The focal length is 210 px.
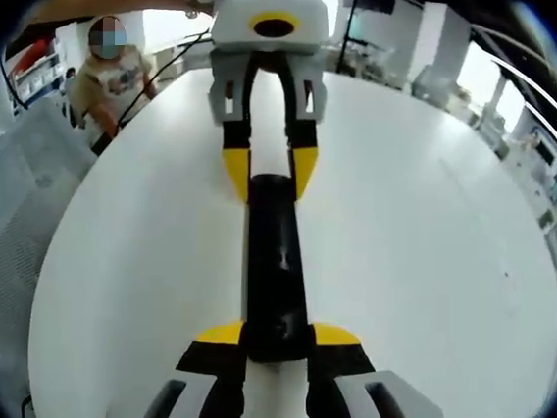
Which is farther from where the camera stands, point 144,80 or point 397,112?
point 144,80

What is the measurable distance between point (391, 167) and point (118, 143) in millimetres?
411

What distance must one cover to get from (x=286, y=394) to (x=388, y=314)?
98 millimetres

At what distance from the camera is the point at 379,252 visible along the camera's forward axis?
0.167 m

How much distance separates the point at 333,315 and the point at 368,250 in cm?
6.6

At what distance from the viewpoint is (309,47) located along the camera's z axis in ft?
0.394

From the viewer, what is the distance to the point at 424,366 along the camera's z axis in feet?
0.331

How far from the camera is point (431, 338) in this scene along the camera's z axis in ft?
0.381

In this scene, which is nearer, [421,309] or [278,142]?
[421,309]

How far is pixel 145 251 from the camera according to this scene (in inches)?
5.84

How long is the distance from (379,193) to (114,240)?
279 millimetres

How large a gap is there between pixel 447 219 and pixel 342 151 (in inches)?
6.62

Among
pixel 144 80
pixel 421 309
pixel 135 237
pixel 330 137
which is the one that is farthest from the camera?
pixel 144 80

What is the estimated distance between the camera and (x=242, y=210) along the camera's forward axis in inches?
7.20

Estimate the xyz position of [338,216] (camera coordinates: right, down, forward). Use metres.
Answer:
(0.056, 0.007, 0.188)

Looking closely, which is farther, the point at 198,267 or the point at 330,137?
the point at 330,137

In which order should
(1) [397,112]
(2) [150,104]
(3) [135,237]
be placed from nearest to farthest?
(3) [135,237], (2) [150,104], (1) [397,112]

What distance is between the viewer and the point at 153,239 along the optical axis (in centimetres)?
15.6

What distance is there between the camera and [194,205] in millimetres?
182

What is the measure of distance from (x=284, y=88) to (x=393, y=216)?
0.163 metres

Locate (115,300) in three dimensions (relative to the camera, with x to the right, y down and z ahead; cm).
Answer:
(-13.3, 7.2, 11.7)

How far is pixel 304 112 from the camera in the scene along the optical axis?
0.500 ft

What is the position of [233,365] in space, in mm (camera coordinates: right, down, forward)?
(-17, 61, 63)
